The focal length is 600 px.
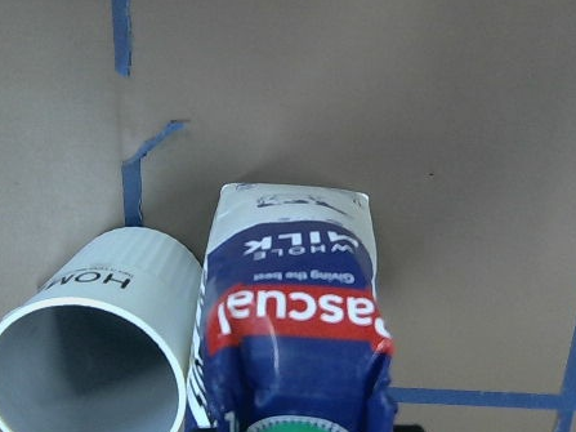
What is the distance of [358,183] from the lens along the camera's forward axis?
305 mm

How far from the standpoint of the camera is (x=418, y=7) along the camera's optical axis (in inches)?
11.05

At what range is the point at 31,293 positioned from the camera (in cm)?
32.5

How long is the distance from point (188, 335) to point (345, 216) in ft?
0.28

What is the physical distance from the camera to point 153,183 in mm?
306

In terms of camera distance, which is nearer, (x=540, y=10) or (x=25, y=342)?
(x=25, y=342)

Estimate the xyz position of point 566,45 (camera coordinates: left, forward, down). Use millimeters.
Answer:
(-128, 285, -78)

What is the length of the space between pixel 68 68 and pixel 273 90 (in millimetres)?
100

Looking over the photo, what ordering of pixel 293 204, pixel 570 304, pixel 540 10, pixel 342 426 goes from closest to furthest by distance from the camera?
pixel 342 426 → pixel 293 204 → pixel 540 10 → pixel 570 304

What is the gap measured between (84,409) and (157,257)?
0.263 ft

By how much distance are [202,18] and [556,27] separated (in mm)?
162

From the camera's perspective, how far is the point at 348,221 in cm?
26.2

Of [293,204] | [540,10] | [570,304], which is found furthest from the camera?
[570,304]

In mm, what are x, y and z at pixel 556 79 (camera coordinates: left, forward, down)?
(-125, 290, -64)

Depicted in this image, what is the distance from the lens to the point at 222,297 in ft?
0.58

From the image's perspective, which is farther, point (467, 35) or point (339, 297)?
point (467, 35)

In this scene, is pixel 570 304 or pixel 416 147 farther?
pixel 570 304

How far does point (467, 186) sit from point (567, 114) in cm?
5.6

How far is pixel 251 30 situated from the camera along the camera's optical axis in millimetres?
284

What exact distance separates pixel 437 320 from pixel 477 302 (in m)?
0.02

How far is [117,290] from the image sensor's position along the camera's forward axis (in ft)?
0.77

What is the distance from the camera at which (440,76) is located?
289 millimetres

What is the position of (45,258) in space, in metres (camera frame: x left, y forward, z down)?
(0.131, 0.318, 0.023)
